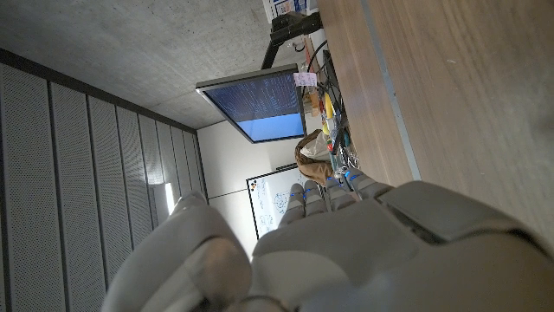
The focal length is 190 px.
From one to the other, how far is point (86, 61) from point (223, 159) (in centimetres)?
148.3

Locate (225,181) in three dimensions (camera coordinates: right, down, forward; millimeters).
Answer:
(-678, 189, 2482)

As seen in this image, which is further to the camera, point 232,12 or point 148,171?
point 148,171

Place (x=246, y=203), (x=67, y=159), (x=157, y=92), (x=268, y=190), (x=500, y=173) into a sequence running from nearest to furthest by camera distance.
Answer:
(x=500, y=173)
(x=67, y=159)
(x=157, y=92)
(x=268, y=190)
(x=246, y=203)

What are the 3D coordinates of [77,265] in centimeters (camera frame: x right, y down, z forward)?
(-118.2, 54.2, 113.2)

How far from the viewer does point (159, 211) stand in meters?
1.710

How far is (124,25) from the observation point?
3.492ft

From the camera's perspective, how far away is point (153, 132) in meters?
1.880

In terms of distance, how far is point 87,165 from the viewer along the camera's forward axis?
1.295 meters

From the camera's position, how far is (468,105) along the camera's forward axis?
14.3 centimetres

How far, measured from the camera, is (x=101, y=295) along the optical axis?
1.214 metres

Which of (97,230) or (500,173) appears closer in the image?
(500,173)

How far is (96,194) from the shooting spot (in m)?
1.304

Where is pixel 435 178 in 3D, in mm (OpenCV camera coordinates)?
(166, 13, 202)

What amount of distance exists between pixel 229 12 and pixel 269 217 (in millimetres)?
1638

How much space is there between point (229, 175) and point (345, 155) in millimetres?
1966

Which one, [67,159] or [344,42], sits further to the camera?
[67,159]

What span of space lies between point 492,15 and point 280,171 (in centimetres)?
197.4

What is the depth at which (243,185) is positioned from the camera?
2441 mm

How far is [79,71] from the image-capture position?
128.4 centimetres

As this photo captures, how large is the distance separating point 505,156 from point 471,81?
2.05 inches

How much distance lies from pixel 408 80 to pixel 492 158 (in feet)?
0.363

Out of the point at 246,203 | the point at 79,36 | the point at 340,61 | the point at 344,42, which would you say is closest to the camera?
the point at 344,42
